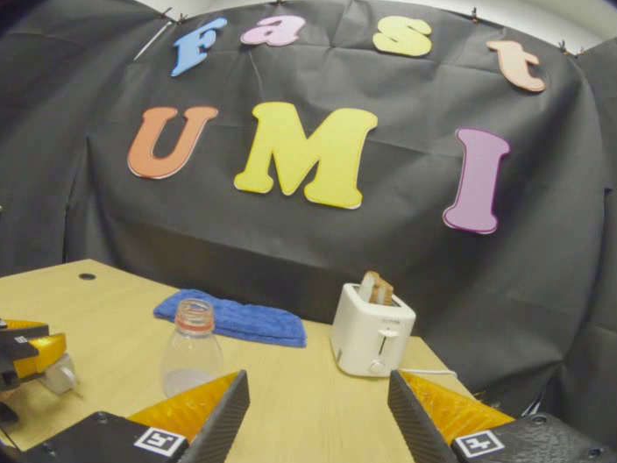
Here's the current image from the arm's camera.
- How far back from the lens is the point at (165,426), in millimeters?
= 72
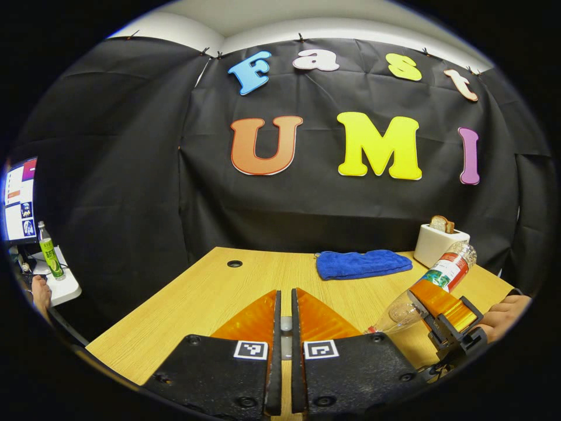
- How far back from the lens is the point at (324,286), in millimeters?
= 459
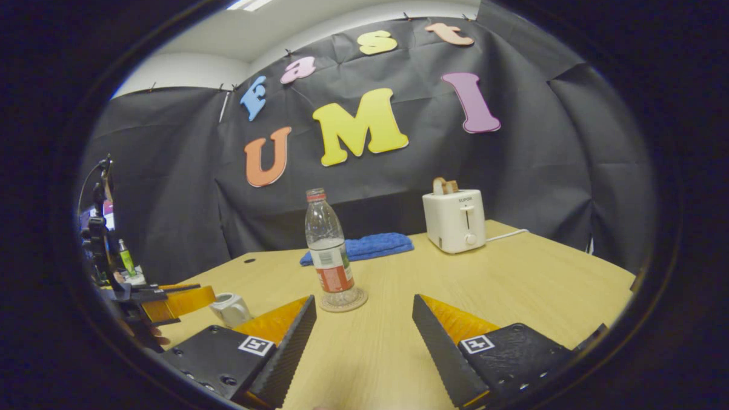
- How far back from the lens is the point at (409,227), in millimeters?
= 733
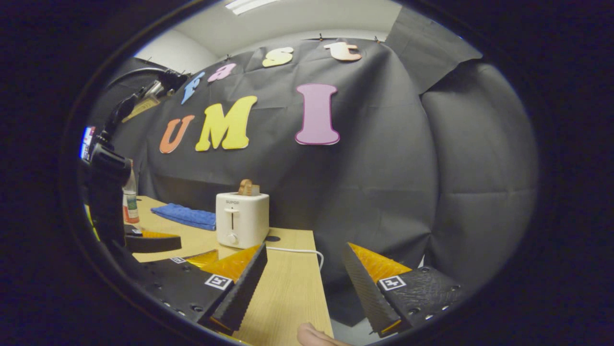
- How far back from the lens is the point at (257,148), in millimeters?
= 605
